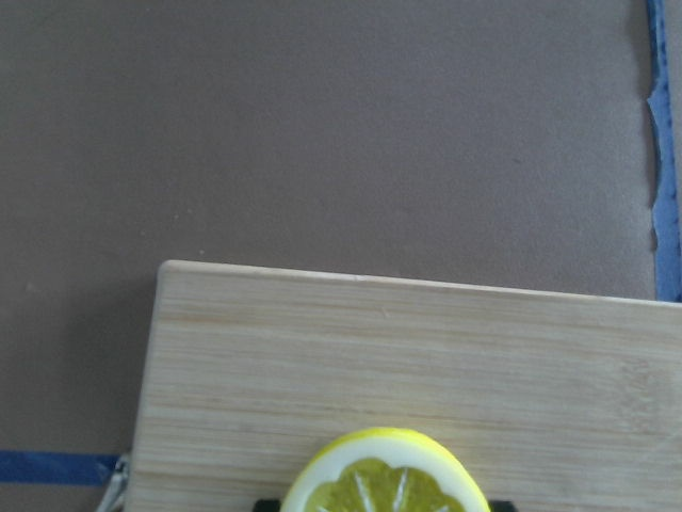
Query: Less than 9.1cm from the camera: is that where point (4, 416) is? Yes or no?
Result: no
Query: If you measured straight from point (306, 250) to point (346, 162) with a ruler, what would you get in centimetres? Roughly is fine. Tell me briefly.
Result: Approximately 4cm.
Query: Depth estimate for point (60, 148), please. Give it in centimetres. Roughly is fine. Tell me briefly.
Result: Looks like 18cm.
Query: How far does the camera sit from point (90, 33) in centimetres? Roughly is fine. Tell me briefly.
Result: That's 19cm.
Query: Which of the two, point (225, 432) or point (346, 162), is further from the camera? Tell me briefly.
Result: That's point (346, 162).
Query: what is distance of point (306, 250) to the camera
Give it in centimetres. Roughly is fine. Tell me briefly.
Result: Its depth is about 18cm.
